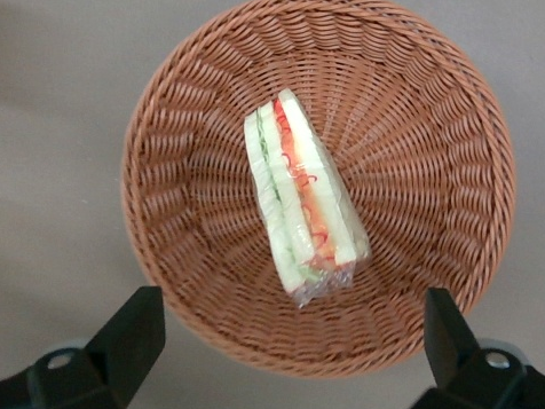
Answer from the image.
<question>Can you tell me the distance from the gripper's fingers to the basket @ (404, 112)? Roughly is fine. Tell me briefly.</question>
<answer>About 22 cm from the basket.</answer>
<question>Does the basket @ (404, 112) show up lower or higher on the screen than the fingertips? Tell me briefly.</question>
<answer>The basket @ (404, 112) is higher in the picture.</answer>
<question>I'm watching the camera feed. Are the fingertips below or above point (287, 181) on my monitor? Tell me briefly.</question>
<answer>The fingertips appear below point (287, 181) in the picture.</answer>
